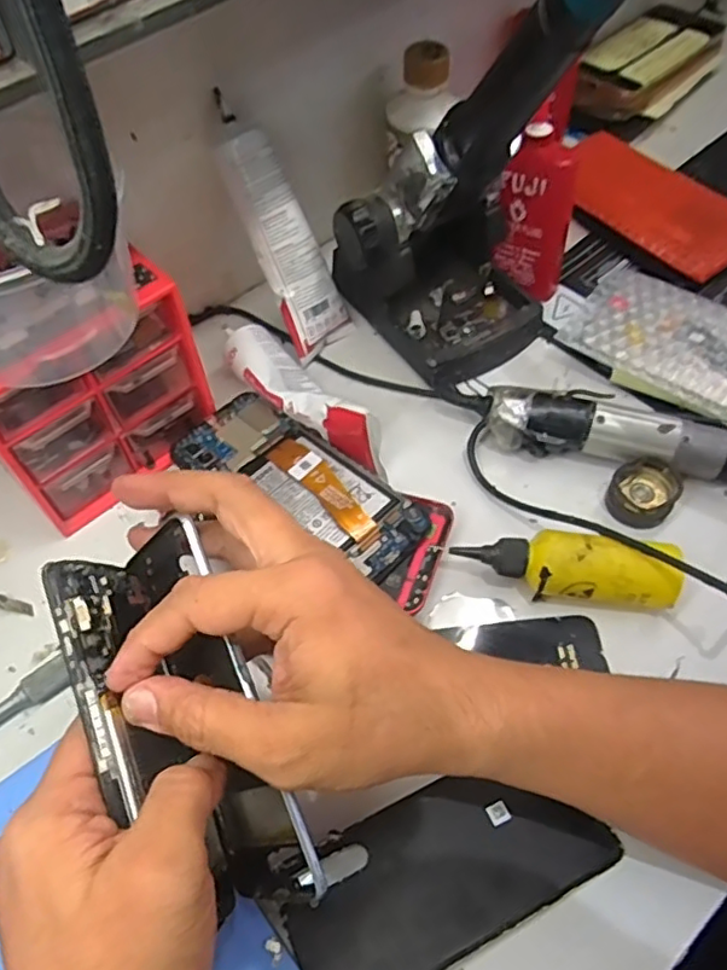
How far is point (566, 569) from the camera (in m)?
0.360
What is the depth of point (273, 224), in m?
0.440
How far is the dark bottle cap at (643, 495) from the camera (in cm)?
41.3
